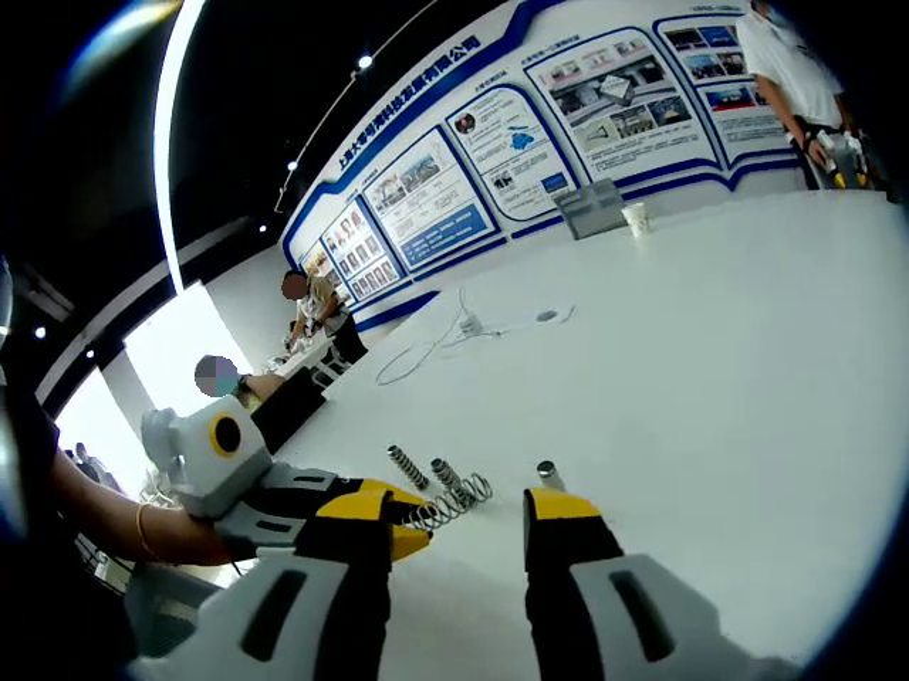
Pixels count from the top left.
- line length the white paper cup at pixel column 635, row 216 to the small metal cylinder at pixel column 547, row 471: 763 millimeters.
